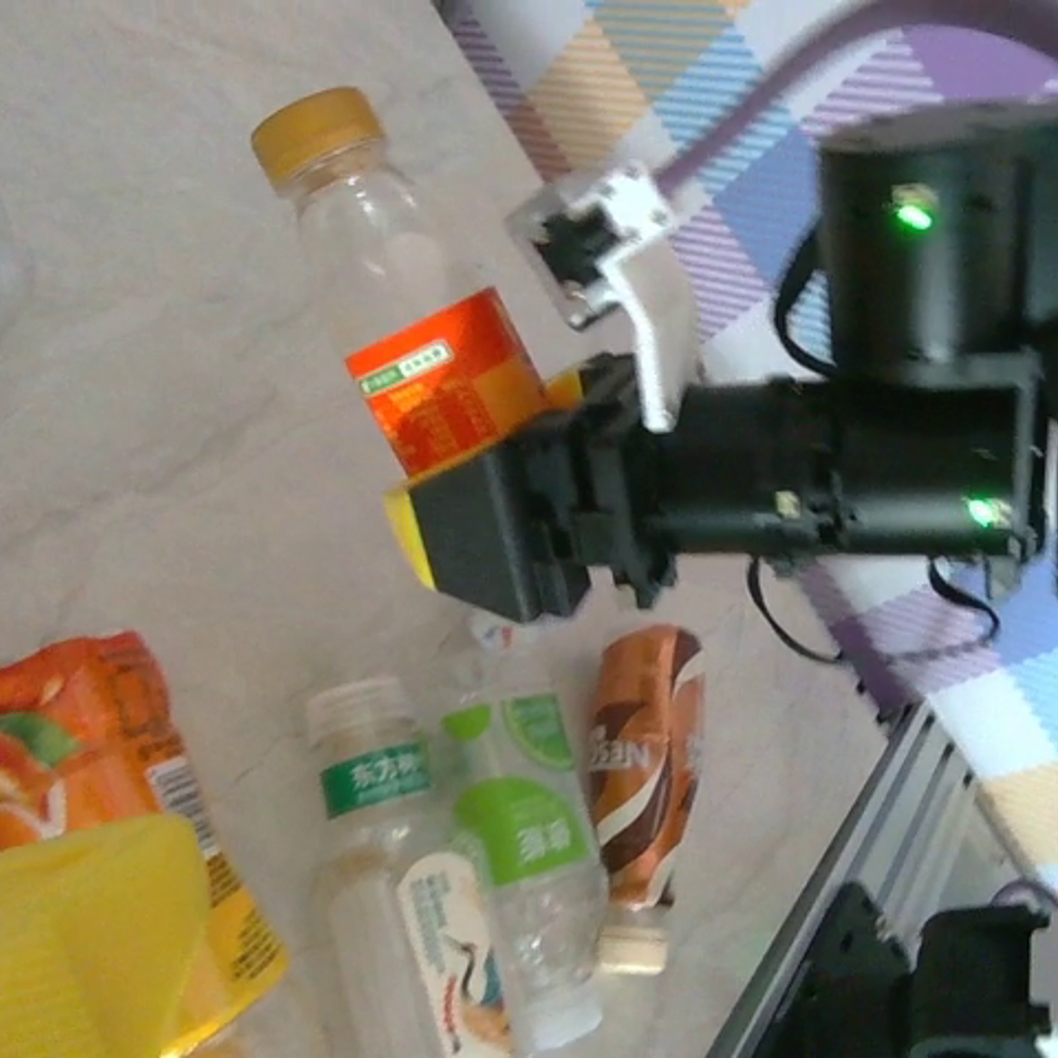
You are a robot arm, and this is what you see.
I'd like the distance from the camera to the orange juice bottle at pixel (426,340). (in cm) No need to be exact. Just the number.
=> 27
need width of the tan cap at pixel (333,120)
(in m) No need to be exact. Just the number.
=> 0.02
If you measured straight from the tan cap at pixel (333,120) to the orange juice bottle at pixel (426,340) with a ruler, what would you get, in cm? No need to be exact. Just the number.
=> 8
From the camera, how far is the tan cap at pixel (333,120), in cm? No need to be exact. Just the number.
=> 27
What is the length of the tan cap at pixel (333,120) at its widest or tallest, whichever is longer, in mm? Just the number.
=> 38
